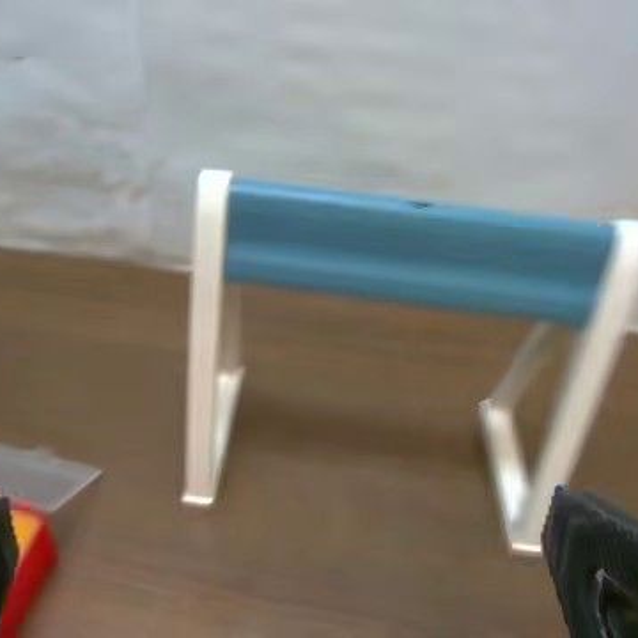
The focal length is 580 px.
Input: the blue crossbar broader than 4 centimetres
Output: yes
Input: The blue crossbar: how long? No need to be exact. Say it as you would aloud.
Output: twenty-five centimetres
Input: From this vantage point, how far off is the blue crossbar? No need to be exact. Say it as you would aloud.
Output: forty centimetres
